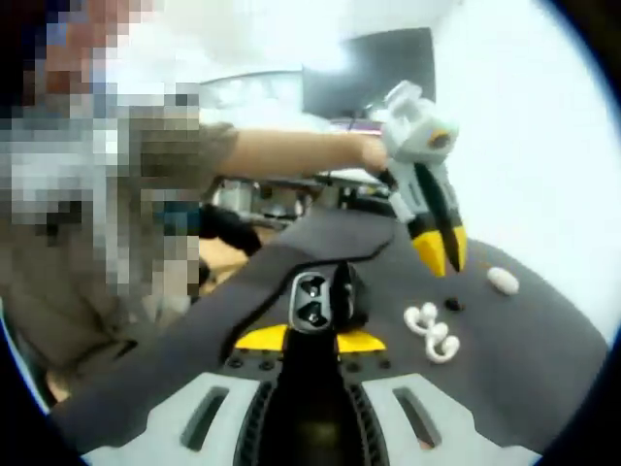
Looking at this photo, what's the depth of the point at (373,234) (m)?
0.405 m
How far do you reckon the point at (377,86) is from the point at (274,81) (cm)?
217.2 cm
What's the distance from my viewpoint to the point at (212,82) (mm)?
2111 mm
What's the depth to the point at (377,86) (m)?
0.576 m
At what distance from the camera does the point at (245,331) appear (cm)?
11.7 cm
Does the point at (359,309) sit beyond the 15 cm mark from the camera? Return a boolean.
false
